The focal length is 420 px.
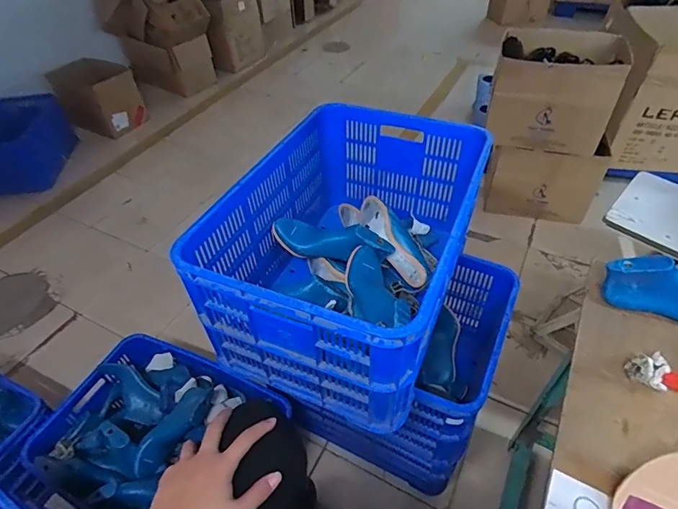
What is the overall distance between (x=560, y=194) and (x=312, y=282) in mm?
1656

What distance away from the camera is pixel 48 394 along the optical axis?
1.803m

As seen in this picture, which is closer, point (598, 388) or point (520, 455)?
point (598, 388)

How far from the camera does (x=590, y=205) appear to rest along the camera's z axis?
2.051 metres

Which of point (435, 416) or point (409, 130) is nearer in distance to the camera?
point (435, 416)

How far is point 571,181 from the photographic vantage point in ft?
6.396

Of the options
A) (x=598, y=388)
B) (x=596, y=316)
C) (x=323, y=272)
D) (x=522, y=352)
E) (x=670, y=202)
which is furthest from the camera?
(x=522, y=352)

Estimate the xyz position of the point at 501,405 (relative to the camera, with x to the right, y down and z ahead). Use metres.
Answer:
(0.589, 0.549, 1.519)

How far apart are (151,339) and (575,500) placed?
1.236 m

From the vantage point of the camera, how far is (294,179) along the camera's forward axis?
1.003 metres

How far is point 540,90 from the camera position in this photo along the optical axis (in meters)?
1.668

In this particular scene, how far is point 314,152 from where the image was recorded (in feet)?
3.484

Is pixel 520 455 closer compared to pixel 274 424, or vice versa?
pixel 274 424

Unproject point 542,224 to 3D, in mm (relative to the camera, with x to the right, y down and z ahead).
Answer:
(1044, -153, 2140)

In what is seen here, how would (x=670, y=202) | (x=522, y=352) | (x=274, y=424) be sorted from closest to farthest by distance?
1. (x=274, y=424)
2. (x=670, y=202)
3. (x=522, y=352)

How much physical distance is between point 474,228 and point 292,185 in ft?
4.515

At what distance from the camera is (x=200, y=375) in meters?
1.357

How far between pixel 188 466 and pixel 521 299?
1.637 meters

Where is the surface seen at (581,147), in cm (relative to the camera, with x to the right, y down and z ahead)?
(105.6, -46.6, 181.7)

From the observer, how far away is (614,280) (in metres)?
0.732

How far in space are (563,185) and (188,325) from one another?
191.4 centimetres

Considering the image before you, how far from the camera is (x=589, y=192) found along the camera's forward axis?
6.496ft

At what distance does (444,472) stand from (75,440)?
1048mm
